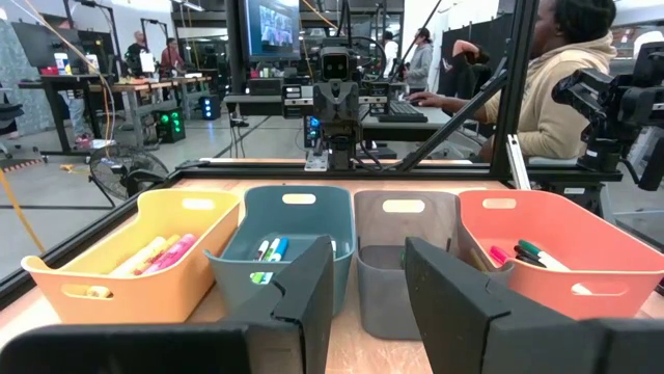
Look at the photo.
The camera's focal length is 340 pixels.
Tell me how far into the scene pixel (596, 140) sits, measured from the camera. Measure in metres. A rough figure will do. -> 0.75
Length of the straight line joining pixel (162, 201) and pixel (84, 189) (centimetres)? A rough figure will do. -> 292
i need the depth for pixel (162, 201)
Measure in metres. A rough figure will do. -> 0.47
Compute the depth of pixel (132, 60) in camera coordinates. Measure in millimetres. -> 3484
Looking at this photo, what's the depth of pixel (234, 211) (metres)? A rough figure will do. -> 0.43
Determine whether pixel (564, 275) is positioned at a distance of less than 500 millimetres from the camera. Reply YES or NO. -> YES
